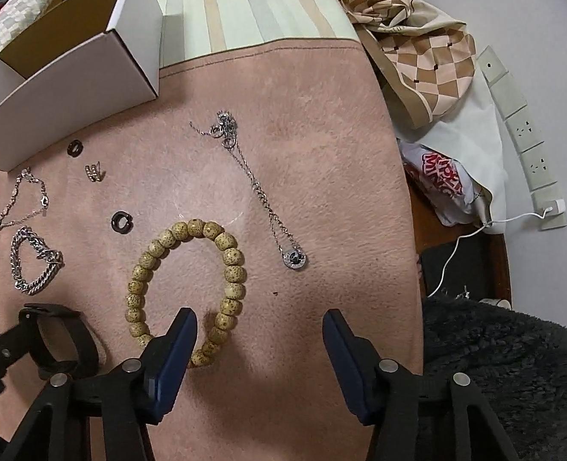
How far into the scene is the point at <476, 204>, counting from the camera? I need it in centimeters. A rough figure will do. Write numbers in words. Forty-three centimetres.
How far into the scene is the point at <348, 144>, counting from the camera? I need it in centimeters. A rough figure will do. Write numbers in words. Fifteen centimetres.
How far into the scene is the point at <96, 365>, counting from the camera? I need it in centimeters. A rough figure will do. Write numbers in words. Eleven centimetres.
How far into the scene is the point at <133, 215>, counting from the camera? I need it in centimeters. A rough figure will do. Write numbers in words. Fourteen centimetres.
How far into the scene is the point at <230, 380>, counting from the camera? I need it in centimeters. A rough figure will do. Write numbers in words. Twelve centimetres.
How far into the scene is the point at <458, 113>, counting from the camera? I need it in centimeters. A rough figure will do. Write numbers in words. Forty-five centimetres.
